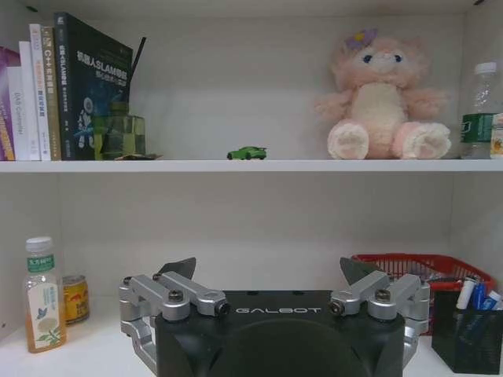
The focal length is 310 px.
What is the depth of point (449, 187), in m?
0.73
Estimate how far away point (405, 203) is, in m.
0.74
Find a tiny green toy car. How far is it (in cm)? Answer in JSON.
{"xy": [247, 153], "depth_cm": 55.1}
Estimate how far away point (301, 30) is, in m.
0.70
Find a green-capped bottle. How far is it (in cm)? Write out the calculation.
Location: (42, 294)
Endpoints: (39, 237), (47, 350)
Size in pixels = √((47 − 39)² + (350 − 237)²) = 113 px
True size ≈ 20.8 cm
Distance from the camera = focal length × true size / size in pixels = 310 × 20.8 / 113 = 57.1 cm
